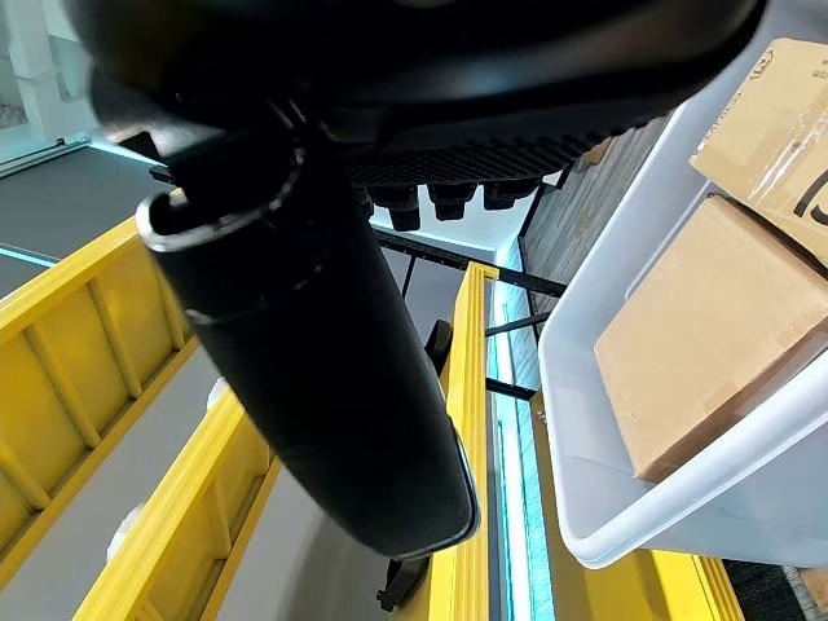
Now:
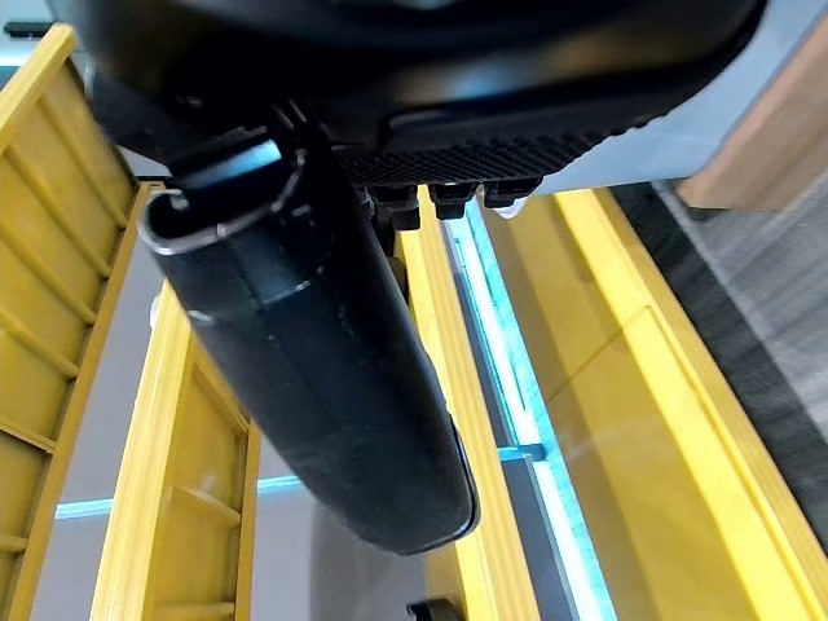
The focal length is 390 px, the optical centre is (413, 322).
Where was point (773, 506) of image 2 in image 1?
out of view
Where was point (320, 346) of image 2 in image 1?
on the gripper
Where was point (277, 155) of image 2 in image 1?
moved
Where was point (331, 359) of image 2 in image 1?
on the gripper
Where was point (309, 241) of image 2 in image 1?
on the gripper
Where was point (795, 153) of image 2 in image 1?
out of view
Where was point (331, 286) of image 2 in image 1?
on the gripper
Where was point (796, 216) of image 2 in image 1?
out of view
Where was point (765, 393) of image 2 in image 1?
out of view
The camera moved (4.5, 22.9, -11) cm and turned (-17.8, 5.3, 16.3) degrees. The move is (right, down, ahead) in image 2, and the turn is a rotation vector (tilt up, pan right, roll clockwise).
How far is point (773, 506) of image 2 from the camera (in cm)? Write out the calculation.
Same point in image 1: out of view, so can't triangulate
Depth ≈ 51.9 cm
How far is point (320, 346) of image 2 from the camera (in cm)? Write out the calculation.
Same point in image 1: it moves with the camera, so can't triangulate
Depth ≈ 6.6 cm
